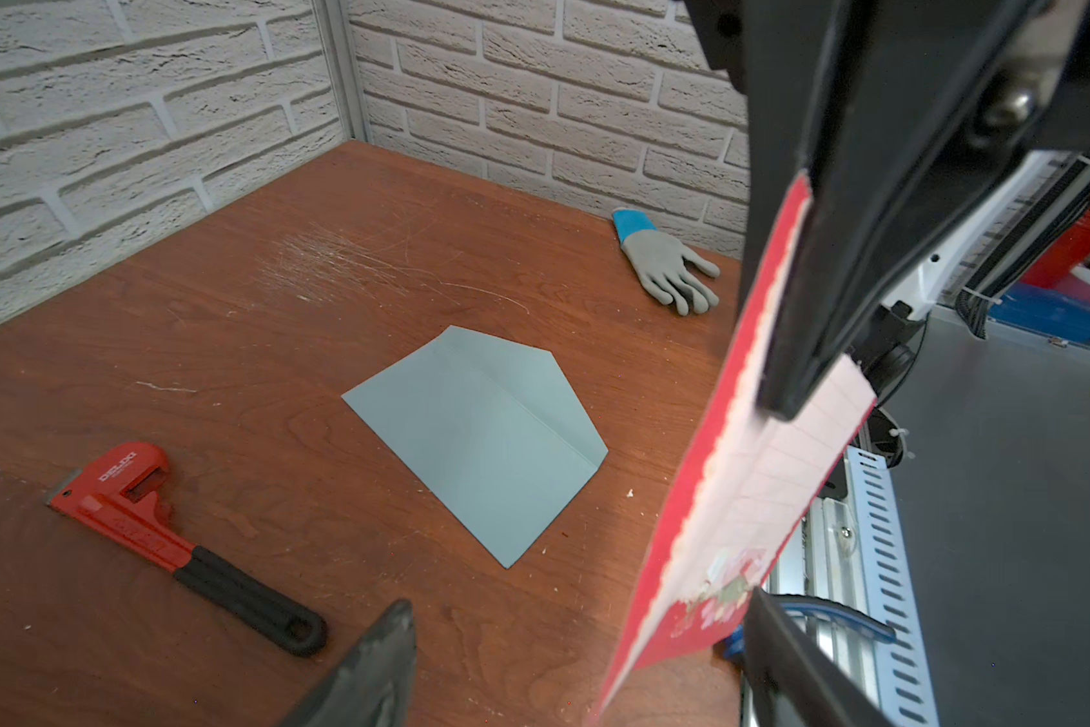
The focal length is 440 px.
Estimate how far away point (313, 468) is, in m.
0.361
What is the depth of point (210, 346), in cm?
42.7
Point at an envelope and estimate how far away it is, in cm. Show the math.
Location: (470, 433)
Edges: (424, 483), (553, 359)
Span in the image = √((553 − 424)² + (483 − 359)²) = 179 px
Actual span ≈ 17.6 cm
Depth = focal length × actual span ÷ span in the image = 440 × 17.6 ÷ 179 = 43.3 cm
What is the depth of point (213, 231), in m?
0.536
